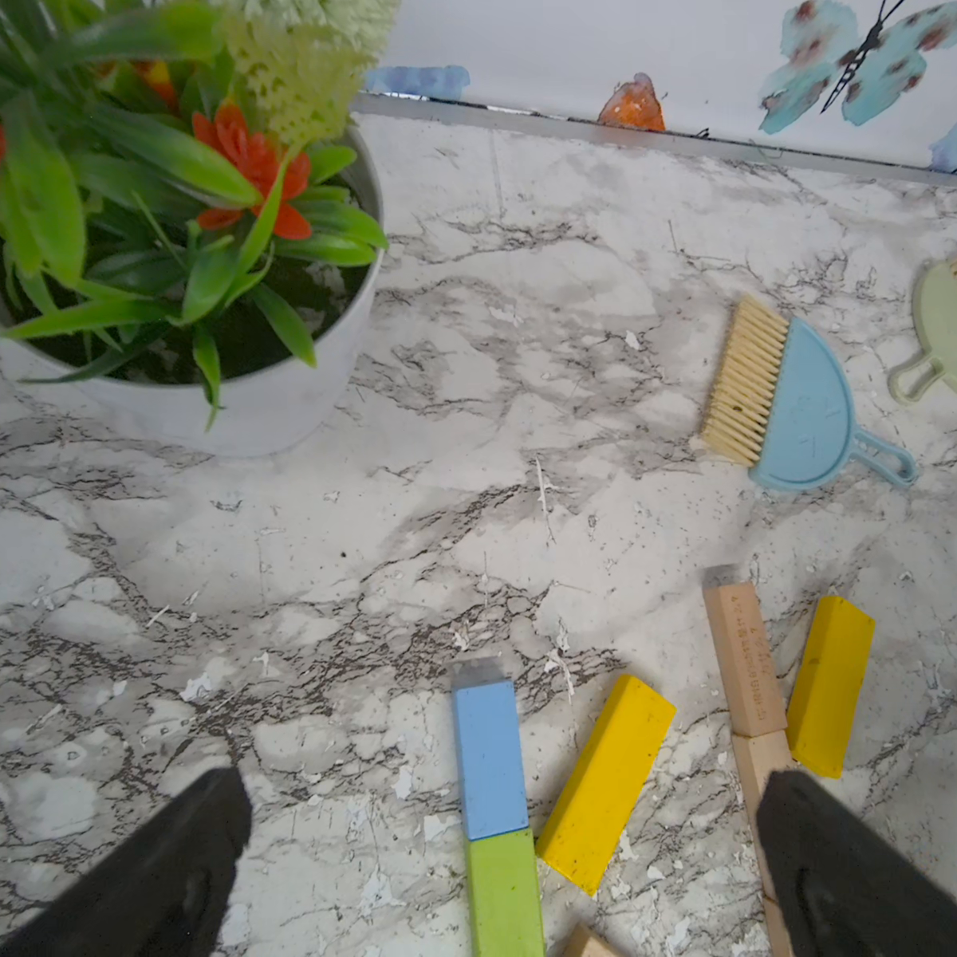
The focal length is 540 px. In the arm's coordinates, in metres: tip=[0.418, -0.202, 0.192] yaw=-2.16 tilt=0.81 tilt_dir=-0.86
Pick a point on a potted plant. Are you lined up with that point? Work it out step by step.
Potted plant: pixel (143, 174)
Where the gripper would land if lowered vertically: (400, 716)
Error right in the picture ≈ -0.076 m
Error up in the picture ≈ 0.112 m
Picture right, in the arm's axes = (cos(yaw), sin(yaw)) = (cos(-2.16), sin(-2.16)) = (-0.556, -0.831)
Picture up, in the arm's axes = (-sin(yaw), cos(yaw)) = (0.831, -0.556)
Move = error right · picture right + error up · picture up = -0.076 · (-0.556, -0.831) + 0.112 · (0.831, -0.556) = (0.135, 0.001) m
Goal = tip + move = (0.418, -0.202) + (0.135, 0.001) = (0.553, -0.201) m
Distance to move = √(0.135² + 0.001²) = 0.135 m
Lined up (within 0.02 m)? 0.135 ≥ 0.02, so no
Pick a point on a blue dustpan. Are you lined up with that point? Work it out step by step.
Blue dustpan: pixel (813, 440)
Where the gripper would land if lowered vertically: (400, 716)
Error right in the picture ≈ 0.261 m
Error up in the picture ≈ 0.154 m
Picture right, in the arm's axes = (cos(yaw), sin(yaw)) = (cos(-2.16), sin(-2.16)) = (-0.556, -0.831)
Picture up, in the arm's axes = (-sin(yaw), cos(yaw)) = (0.831, -0.556)
Move = error right · picture right + error up · picture up = 0.261 · (-0.556, -0.831) + 0.154 · (0.831, -0.556) = (-0.017, -0.303) m
Goal = tip + move = (0.418, -0.202) + (-0.017, -0.303) = (0.401, -0.505) m
Distance to move = √((-0.017)² + (-0.303)²) = 0.303 m
Lined up (within 0.02 m)? 0.303 ≥ 0.02, so no
